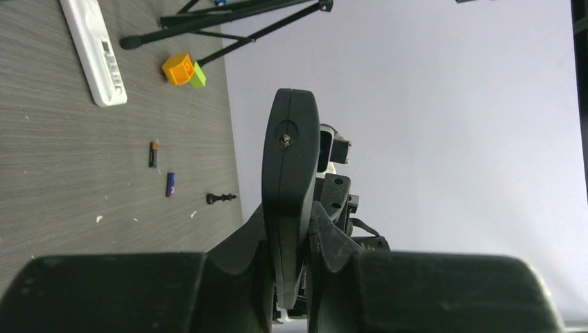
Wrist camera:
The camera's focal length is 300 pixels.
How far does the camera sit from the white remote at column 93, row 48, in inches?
13.7 in

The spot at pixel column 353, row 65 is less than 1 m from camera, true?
Yes

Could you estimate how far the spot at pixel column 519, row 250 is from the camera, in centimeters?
82.2 cm

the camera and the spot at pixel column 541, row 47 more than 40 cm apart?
Yes

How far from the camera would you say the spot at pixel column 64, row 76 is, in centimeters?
32.7 cm

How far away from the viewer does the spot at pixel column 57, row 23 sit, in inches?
12.8 in

